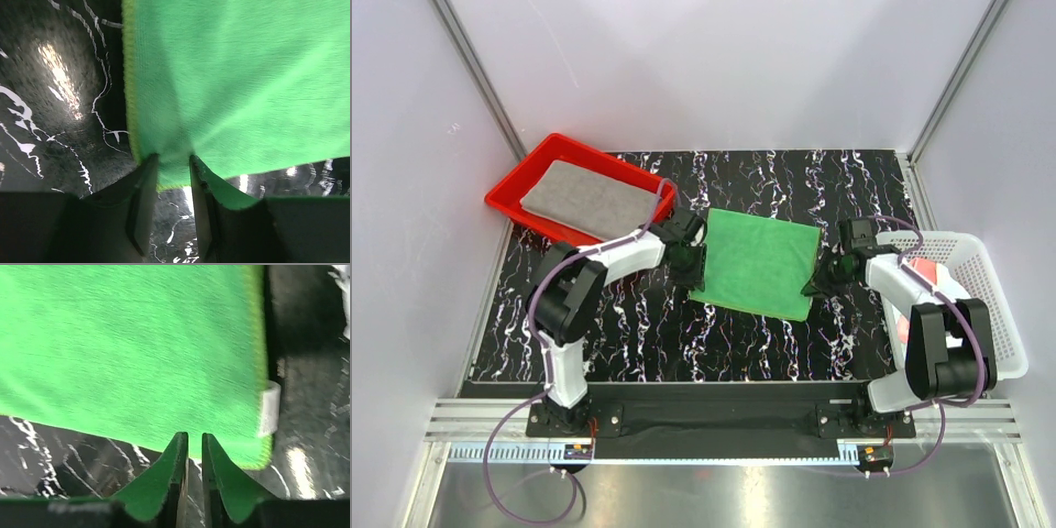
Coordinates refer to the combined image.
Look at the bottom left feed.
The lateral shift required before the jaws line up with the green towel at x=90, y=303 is 55 mm to the left.
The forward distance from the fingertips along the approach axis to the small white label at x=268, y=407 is 23 mm.
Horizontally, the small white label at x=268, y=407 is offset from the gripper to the right.
